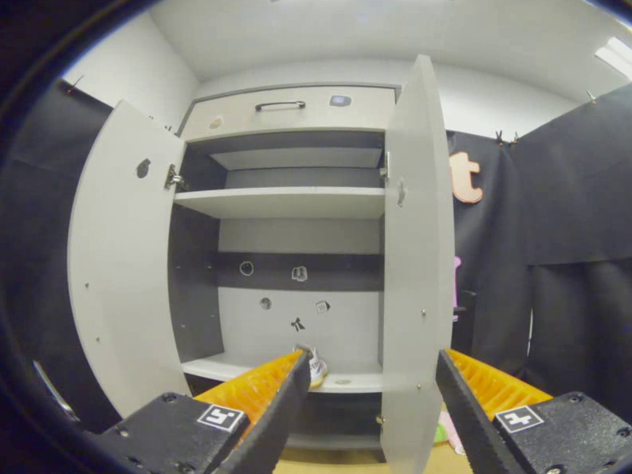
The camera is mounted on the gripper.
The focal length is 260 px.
Query: What's the depth of the spot at (235,299) in this frame? A rough figure will do.
Result: 757 millimeters
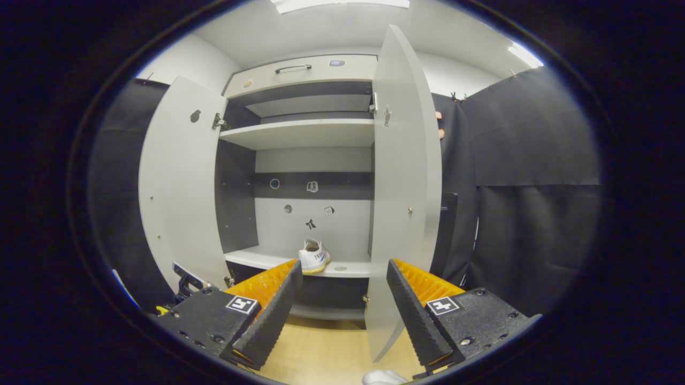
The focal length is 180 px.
Query: What's the depth of the spot at (297,153) in this frame? A rough figure will do.
Result: 686 millimeters
